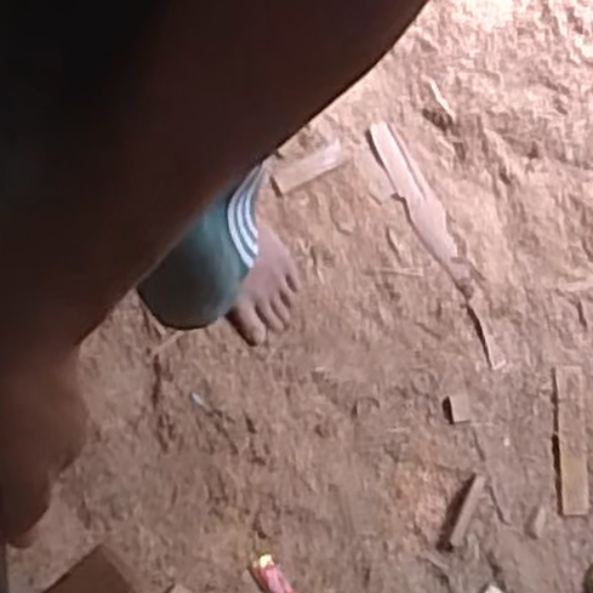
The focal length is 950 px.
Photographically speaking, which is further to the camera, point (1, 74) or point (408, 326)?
point (408, 326)

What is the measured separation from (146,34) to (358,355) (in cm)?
90.6

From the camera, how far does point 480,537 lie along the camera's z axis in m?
1.134

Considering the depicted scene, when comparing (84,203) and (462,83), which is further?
(462,83)

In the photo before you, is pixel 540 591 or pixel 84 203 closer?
pixel 84 203

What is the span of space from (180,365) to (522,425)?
43.8 cm

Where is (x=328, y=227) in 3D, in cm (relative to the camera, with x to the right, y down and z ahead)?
(4.3, -9.3, 126.8)

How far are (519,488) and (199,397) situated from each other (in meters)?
0.411

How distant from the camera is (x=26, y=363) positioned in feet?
1.330

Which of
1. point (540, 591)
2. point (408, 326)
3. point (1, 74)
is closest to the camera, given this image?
point (1, 74)

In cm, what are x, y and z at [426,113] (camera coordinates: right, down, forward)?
(18.0, -25.3, 130.0)

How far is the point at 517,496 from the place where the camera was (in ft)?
3.792

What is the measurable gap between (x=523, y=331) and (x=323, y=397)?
27.6 centimetres

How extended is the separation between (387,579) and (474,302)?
1.206 feet

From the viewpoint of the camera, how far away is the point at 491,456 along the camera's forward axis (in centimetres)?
117.2

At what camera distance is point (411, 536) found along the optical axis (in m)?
1.144

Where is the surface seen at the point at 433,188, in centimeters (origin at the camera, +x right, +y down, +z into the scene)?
(18.6, -14.7, 128.0)

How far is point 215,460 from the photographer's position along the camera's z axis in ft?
3.871

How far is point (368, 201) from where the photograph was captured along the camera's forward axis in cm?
127.4

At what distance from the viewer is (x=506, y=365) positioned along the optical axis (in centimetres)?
121.7

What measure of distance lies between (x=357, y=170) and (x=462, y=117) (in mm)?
166

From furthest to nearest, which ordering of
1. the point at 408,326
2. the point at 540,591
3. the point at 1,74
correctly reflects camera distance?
the point at 408,326, the point at 540,591, the point at 1,74

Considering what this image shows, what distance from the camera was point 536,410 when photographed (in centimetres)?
119.8
